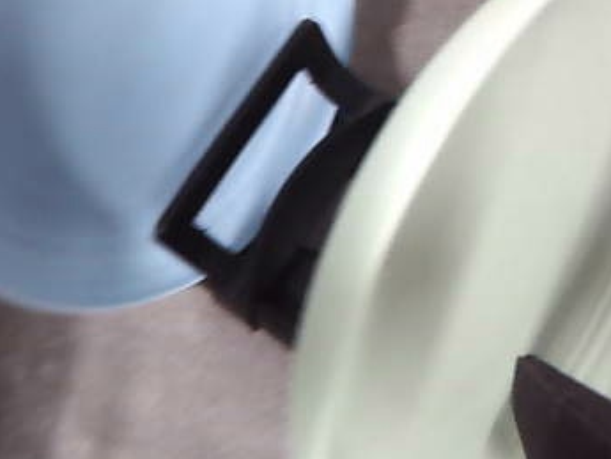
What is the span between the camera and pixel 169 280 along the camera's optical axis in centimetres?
33.5

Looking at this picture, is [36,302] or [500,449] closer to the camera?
[500,449]

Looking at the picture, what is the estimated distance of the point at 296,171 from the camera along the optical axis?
34.6cm

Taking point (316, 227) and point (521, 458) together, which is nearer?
point (521, 458)

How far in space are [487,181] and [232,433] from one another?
18.1 cm

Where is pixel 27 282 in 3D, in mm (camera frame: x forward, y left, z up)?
(293, 104, -20)

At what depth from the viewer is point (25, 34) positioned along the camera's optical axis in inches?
10.82

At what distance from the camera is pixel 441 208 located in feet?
0.661

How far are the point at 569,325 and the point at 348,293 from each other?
0.147 m

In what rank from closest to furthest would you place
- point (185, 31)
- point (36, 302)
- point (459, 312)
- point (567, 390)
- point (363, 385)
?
point (567, 390) → point (363, 385) → point (459, 312) → point (36, 302) → point (185, 31)

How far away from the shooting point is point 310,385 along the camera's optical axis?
161 mm

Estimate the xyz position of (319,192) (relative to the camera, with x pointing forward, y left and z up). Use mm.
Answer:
(345, -6, 16)

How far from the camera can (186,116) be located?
33.2 centimetres

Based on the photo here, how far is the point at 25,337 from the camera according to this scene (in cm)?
38.4

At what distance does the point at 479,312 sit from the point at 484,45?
0.100 metres

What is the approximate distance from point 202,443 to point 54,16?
7.34 inches

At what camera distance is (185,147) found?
0.336 m

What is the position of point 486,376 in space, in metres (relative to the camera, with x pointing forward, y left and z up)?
(0.251, -0.054, -0.044)

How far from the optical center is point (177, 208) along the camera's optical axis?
0.978ft

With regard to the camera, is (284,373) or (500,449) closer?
(500,449)

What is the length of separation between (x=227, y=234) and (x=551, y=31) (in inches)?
6.89

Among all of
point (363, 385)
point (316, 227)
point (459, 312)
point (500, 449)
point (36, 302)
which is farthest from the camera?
point (316, 227)

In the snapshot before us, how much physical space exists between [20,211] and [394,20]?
0.199 m
